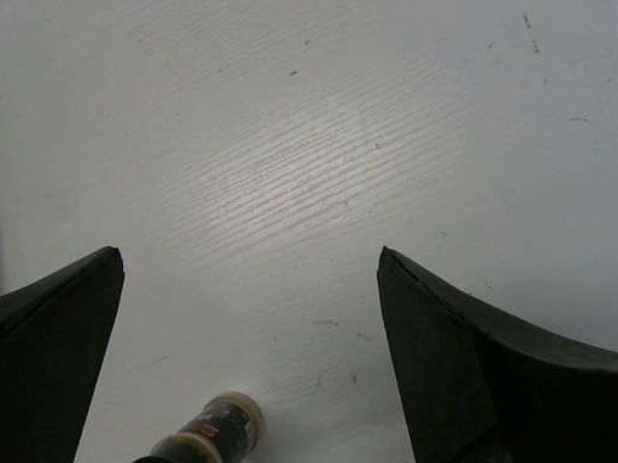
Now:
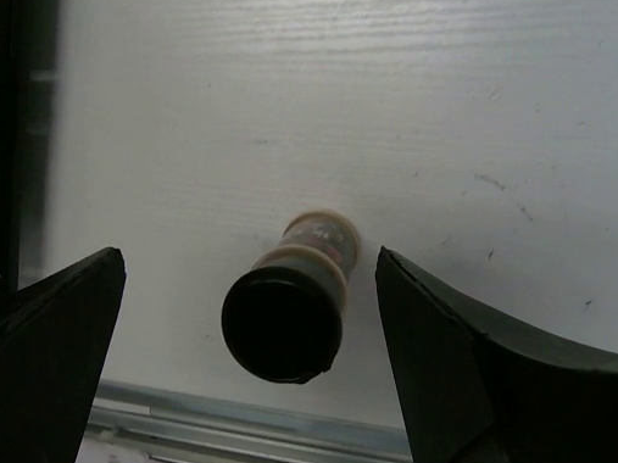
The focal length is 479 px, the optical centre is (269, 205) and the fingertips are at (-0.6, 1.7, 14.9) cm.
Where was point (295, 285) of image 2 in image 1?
out of view
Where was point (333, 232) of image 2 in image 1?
[220, 411]
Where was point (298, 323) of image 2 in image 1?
out of view
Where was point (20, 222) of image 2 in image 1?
out of view
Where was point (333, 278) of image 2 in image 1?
out of view
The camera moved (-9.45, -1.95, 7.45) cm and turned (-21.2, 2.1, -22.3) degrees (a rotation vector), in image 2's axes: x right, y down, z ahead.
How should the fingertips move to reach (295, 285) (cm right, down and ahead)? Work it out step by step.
Same point in image 1: out of view, so can't triangulate
Depth ~ 15.1 cm
Right of the camera = (x - centre x) * depth / focal length = (295 - 269) * 15.1 / 479 = 0.8 cm
Down from the camera = (y - centre y) * depth / focal length = (285 - 205) * 15.1 / 479 = 2.5 cm
Offset = (right, down, depth) - fingertips = (0.8, 2.5, 15.1) - (-0.6, 1.7, 14.9) = (1.4, 0.8, 0.2) cm
Between the fingers? yes
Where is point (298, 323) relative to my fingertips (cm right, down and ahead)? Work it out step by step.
Same point in image 1: out of view, so can't triangulate
Depth ~ 15.2 cm
Right of the camera = (x - centre x) * depth / focal length = (298 - 269) * 15.2 / 479 = 0.9 cm
Down from the camera = (y - centre y) * depth / focal length = (323 - 205) * 15.2 / 479 = 3.7 cm
Offset = (right, down, depth) - fingertips = (0.9, 3.7, 15.2) - (-0.6, 1.7, 14.9) = (1.5, 2.0, 0.3) cm
Between the fingers? maybe
